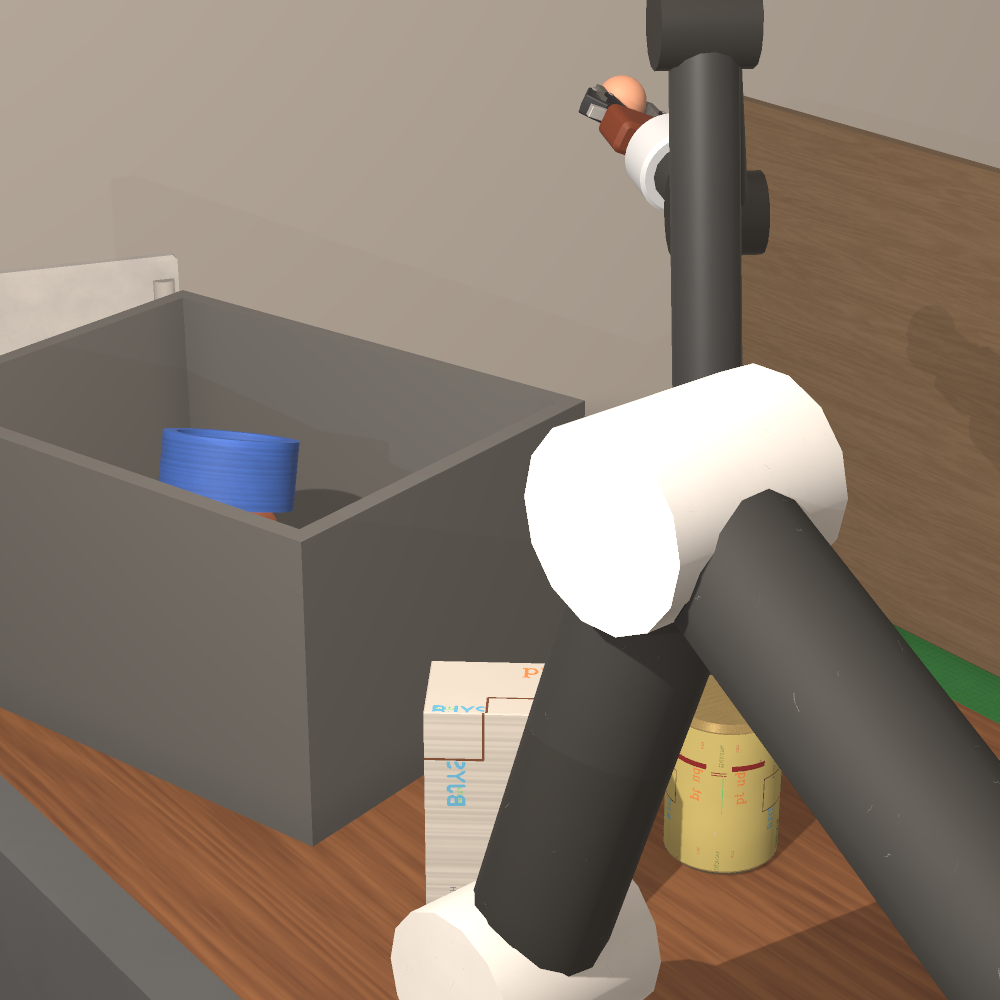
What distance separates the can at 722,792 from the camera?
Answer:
142 centimetres.
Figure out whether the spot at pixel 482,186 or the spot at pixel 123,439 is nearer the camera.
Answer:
The spot at pixel 123,439.
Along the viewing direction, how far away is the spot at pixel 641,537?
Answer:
92 centimetres.
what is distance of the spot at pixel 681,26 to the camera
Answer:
144 centimetres.
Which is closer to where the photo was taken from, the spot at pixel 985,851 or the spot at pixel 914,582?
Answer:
The spot at pixel 985,851.
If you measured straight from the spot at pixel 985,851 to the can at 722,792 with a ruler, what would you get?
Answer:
58 centimetres.
